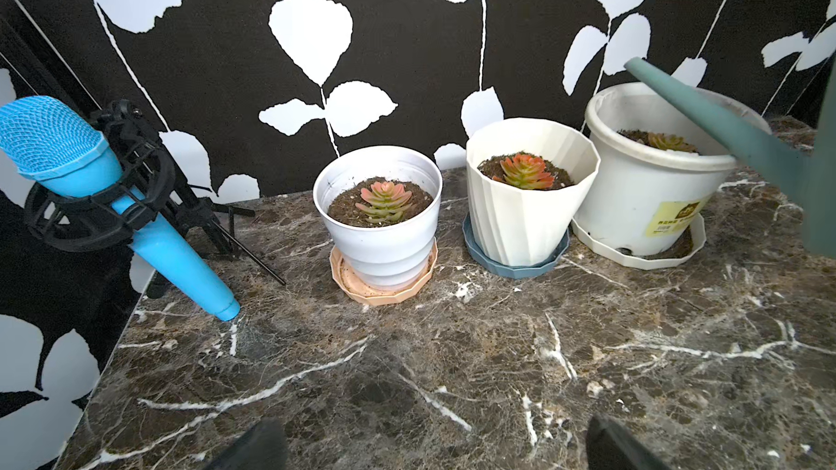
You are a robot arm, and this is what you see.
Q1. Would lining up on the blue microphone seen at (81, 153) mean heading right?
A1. No

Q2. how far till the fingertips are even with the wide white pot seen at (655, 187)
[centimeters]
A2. Approx. 24.7 centimeters

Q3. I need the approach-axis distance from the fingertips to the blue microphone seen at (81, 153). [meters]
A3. Approx. 0.152 meters

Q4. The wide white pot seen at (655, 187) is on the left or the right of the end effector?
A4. Right

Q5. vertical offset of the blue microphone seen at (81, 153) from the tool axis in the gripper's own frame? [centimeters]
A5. Up by 5.2 centimeters

